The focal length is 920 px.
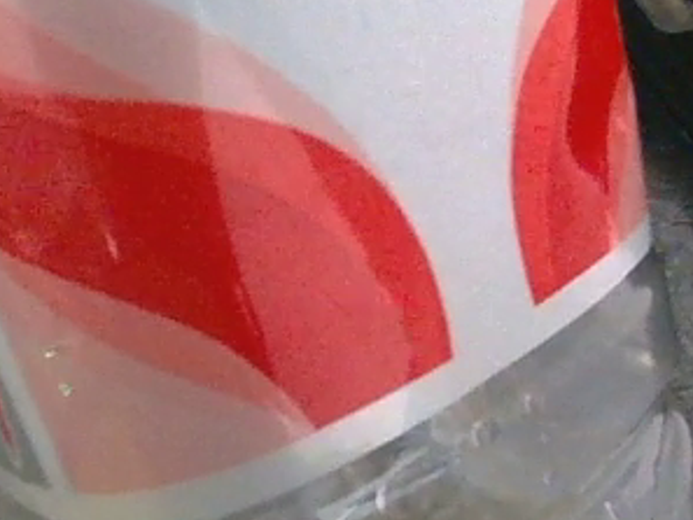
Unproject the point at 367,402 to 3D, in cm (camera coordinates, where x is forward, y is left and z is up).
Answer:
(6.0, -0.1, -0.9)

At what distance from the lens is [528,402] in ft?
0.225

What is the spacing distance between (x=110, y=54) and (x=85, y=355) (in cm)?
1.8

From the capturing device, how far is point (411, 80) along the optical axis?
0.058m

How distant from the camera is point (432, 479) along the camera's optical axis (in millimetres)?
66

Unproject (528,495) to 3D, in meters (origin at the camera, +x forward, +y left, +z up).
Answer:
(0.070, -0.014, -0.018)

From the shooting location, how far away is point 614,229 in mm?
71

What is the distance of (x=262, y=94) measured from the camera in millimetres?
53

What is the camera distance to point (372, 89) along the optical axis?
5.6cm

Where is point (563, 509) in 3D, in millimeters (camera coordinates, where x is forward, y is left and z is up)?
(72, -18, -20)

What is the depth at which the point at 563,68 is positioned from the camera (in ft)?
0.214

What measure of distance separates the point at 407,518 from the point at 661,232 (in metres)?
0.108

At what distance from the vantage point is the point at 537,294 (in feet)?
0.218

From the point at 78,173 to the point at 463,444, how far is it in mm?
33

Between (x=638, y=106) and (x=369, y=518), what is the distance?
96 millimetres

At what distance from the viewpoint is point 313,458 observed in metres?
0.060

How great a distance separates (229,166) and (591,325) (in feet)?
0.108
